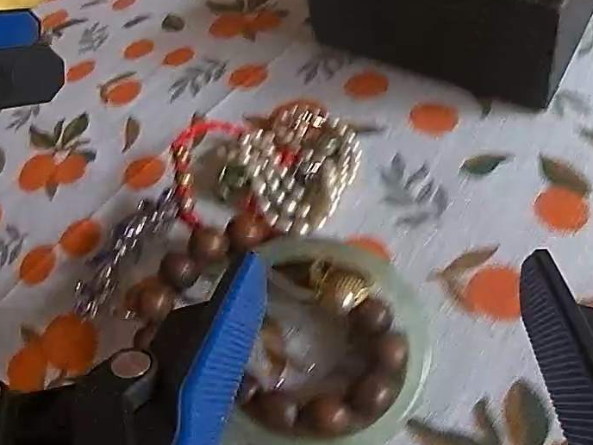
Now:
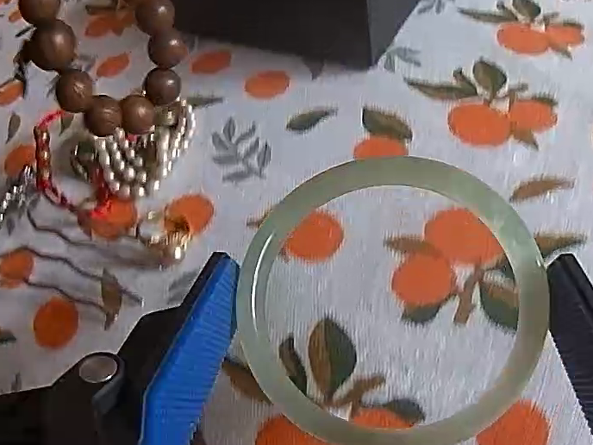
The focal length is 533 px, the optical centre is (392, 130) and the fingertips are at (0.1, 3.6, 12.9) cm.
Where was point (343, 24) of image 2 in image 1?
[522, 66]
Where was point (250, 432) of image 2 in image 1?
out of view
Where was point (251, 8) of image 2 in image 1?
[419, 35]
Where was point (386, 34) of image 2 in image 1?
[557, 77]
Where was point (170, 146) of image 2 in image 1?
[337, 180]
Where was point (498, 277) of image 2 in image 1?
out of view
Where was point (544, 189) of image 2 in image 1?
out of view
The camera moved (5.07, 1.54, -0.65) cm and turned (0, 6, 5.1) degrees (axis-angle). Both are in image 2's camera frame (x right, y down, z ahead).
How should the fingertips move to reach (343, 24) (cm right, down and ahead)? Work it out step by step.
Same point in image 1: (522, 66)
Lens distortion: small
Without the rotation = (522, 66) rotated by (0, -6, -5.1) degrees = (458, 59)
Parallax in x = 458 − 343 = 115 px
Pixels from centre = 458 − 392 = 66 px
Depth = (focal length × move right − pixels from centre × move ahead) / parallax = (533 × 5.07 − 66 × (-0.65)) / 115 = (2702.31 − (-42.9)) / 115 = 2745.21 / 115 = 23.9 cm
Right of the camera = (x − centre x) × depth / focal length = (343 − 392) × 23.9 / 533 = -2.2 cm
Down from the camera = (y − centre y) × depth / focal length = (24 − 130) × 23.9 / 533 = -4.8 cm
Offset = (right, down, depth) − fingertips = (-2.2, -4.8, 23.9) − (0.1, 3.6, 12.9) = (-2.3, -8.4, 11.0) cm
Would the fingertips close on that exact spot? no
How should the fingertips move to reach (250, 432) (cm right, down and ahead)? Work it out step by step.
Same point in image 1: out of view, so can't triangulate
Depth by eye ≈ 13.1 cm
Right of the camera ≈ -4.1 cm
Down from the camera ≈ 8.7 cm
Offset = (right, down, depth) − fingertips = (-4.1, 8.7, 13.1) − (0.1, 3.6, 12.9) = (-4.2, 5.1, 0.2) cm
Would the fingertips close on that exact spot? no
